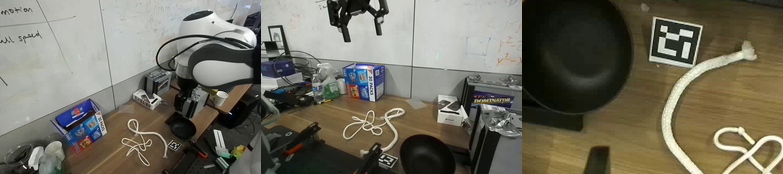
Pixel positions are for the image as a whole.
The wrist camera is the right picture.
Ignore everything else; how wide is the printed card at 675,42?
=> 67 millimeters
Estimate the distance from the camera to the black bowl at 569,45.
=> 582 millimeters
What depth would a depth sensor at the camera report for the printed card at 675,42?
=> 544 millimeters
